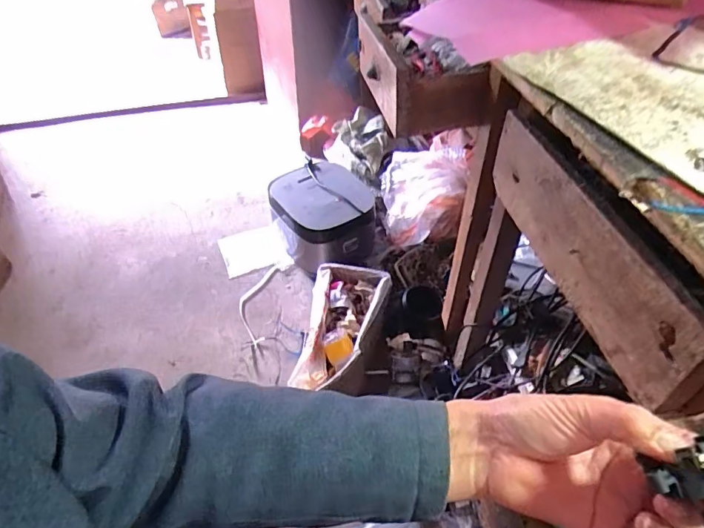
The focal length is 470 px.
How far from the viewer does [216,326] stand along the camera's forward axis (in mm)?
1275

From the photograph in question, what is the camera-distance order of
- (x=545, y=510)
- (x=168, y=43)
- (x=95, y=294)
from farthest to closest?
(x=168, y=43)
(x=95, y=294)
(x=545, y=510)

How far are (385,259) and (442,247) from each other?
180mm

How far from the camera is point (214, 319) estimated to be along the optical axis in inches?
50.93

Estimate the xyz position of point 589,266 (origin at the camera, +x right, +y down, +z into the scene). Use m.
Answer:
(0.263, 0.003, 0.521)

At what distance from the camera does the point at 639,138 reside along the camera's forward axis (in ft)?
1.503

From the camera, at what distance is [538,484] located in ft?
0.955

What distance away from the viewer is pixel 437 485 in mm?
308

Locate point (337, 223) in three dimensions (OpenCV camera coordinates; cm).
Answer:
(-3.9, -10.8, 125.8)

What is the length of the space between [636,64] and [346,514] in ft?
1.938

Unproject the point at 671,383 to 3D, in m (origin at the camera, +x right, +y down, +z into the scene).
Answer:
(0.297, 0.111, 0.437)

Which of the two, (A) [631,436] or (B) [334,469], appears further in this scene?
(B) [334,469]

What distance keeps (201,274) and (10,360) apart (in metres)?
1.159

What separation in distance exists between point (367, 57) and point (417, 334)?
0.666m

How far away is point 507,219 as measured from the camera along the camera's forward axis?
814mm

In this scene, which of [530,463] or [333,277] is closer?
[530,463]

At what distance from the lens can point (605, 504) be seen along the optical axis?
0.951 ft

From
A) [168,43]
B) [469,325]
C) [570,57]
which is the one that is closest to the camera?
[570,57]

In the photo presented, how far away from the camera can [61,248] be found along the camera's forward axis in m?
1.474

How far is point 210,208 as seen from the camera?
1.612 m

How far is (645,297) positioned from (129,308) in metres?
1.261

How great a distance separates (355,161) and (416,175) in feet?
0.755

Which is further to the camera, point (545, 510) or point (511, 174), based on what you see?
point (511, 174)
